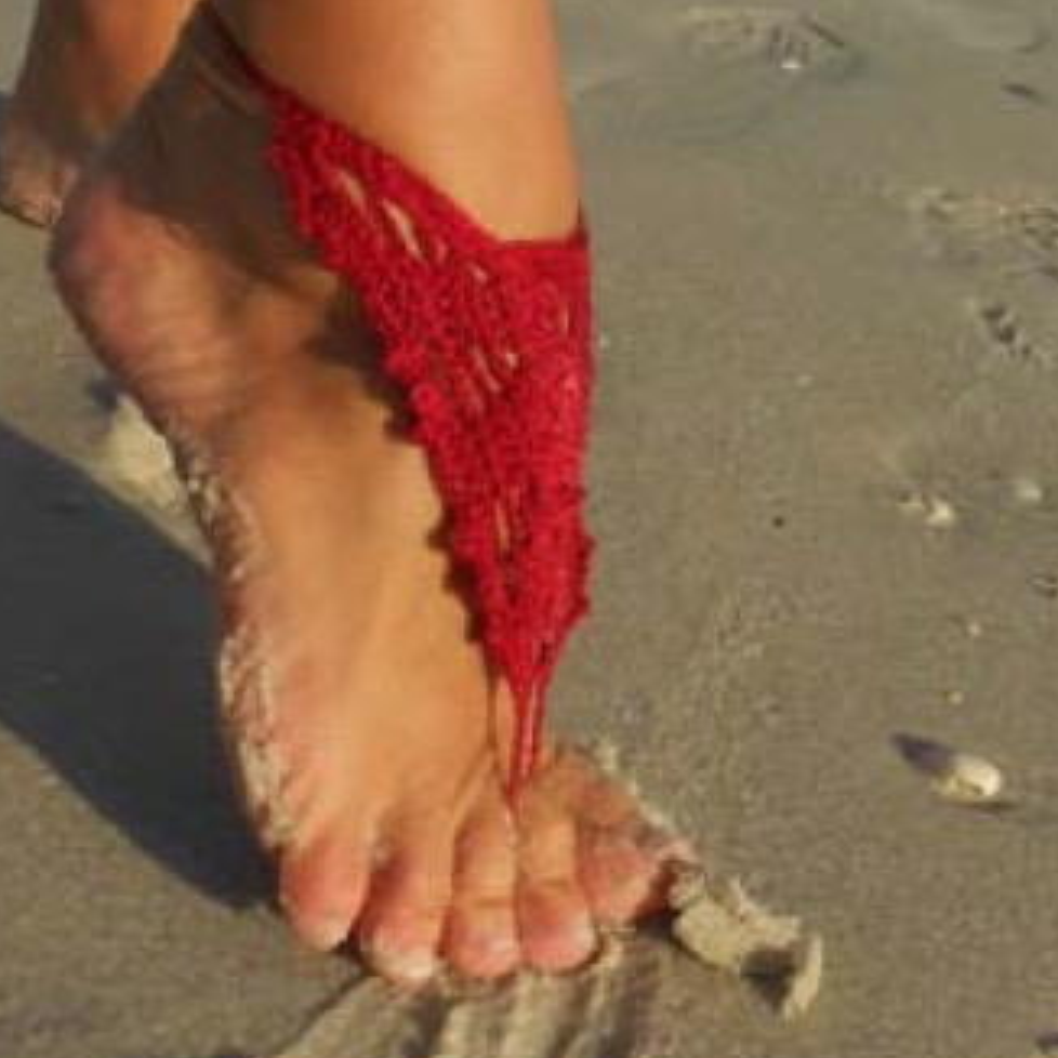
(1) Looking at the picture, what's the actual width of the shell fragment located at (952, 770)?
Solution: ~12 millimeters.
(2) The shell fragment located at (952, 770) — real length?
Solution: ~28 millimeters.
